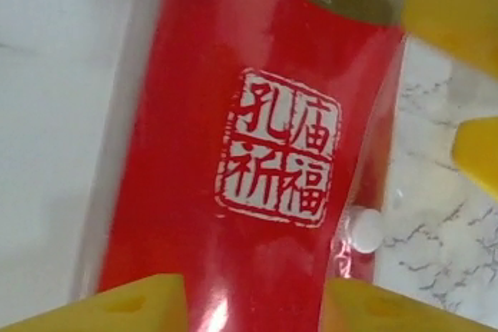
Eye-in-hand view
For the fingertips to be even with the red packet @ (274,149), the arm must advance 2.1 inches.
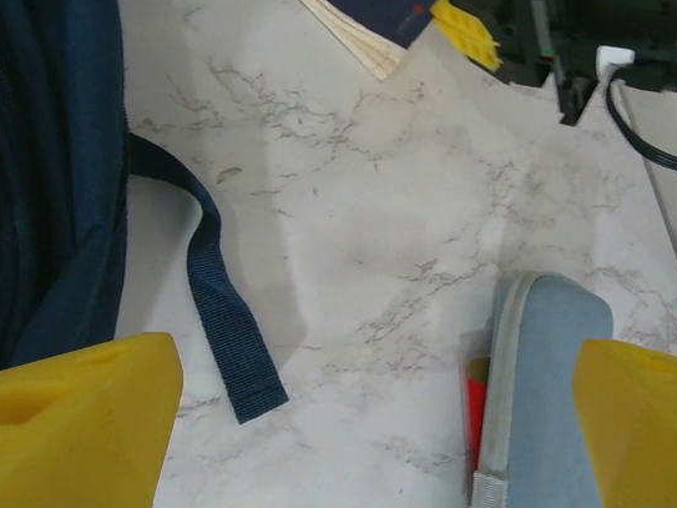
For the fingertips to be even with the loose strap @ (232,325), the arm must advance 3.7 inches.
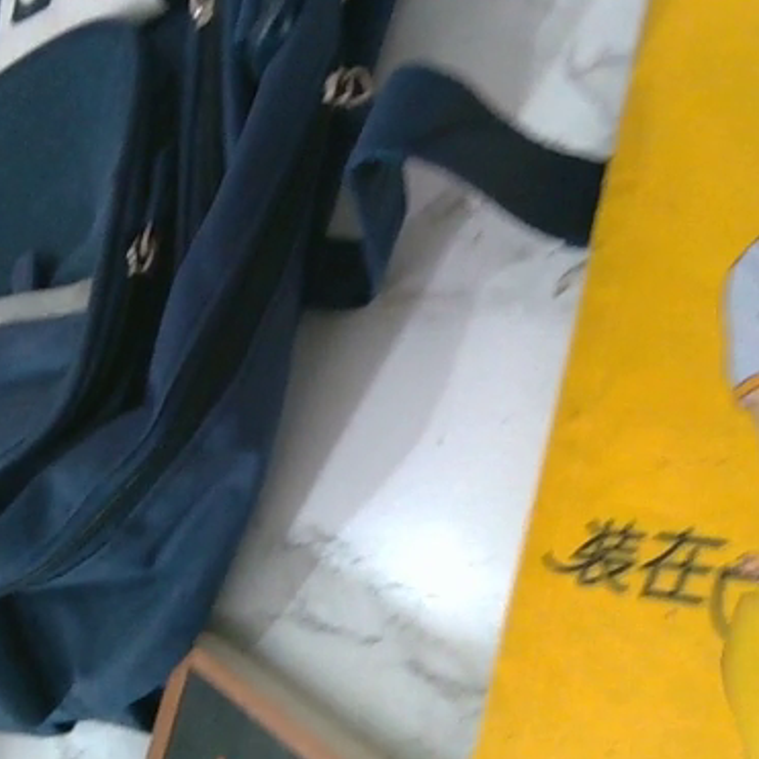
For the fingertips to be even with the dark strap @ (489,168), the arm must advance 4.3 inches.
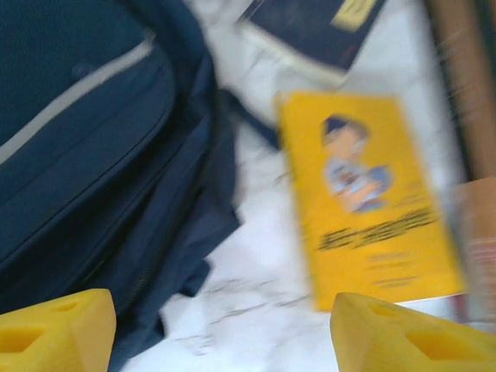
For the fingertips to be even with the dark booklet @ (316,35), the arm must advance 13.5 inches.
